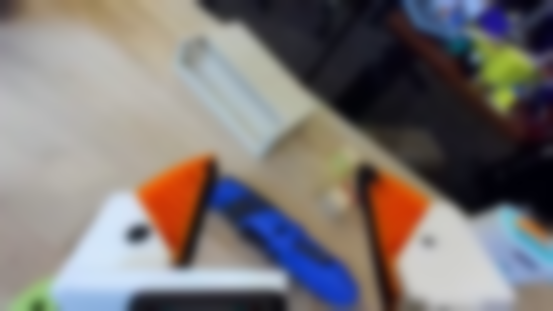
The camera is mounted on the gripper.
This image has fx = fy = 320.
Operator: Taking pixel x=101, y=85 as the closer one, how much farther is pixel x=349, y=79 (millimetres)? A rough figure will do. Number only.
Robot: 1922
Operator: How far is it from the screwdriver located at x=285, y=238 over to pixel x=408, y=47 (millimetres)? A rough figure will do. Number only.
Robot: 1151
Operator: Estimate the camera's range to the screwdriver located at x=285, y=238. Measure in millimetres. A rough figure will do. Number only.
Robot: 342
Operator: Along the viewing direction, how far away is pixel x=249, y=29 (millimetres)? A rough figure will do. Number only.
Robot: 2083
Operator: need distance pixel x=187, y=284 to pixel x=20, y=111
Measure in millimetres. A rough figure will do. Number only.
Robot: 347
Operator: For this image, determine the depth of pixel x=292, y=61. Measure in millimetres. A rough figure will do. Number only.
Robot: 2111
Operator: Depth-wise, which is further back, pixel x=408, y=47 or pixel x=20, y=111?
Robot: pixel x=408, y=47
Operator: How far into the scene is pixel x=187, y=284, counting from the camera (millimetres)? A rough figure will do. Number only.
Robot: 91
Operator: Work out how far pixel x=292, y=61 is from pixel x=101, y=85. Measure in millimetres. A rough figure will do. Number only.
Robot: 1826
